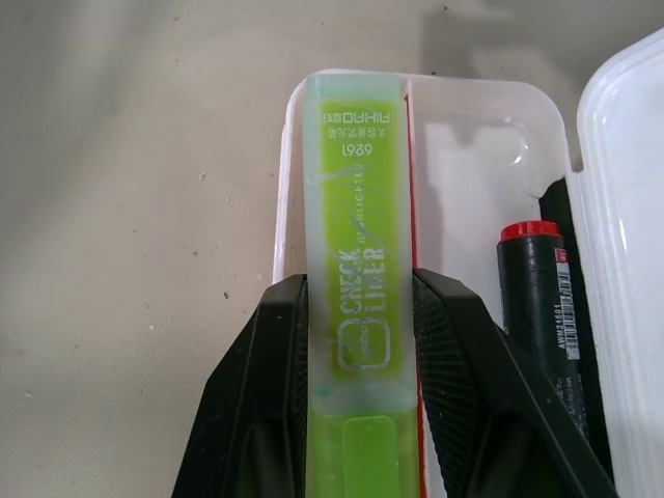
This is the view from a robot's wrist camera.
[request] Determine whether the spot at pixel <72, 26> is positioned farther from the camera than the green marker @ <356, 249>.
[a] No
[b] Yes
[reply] [b]
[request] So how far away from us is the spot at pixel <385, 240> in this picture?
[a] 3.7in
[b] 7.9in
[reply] [a]
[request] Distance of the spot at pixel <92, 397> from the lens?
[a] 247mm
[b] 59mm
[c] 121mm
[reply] [c]
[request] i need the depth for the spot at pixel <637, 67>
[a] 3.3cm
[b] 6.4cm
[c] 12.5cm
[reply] [c]
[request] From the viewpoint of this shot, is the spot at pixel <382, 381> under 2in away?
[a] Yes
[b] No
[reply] [b]
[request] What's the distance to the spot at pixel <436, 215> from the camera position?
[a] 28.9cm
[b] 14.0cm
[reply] [b]
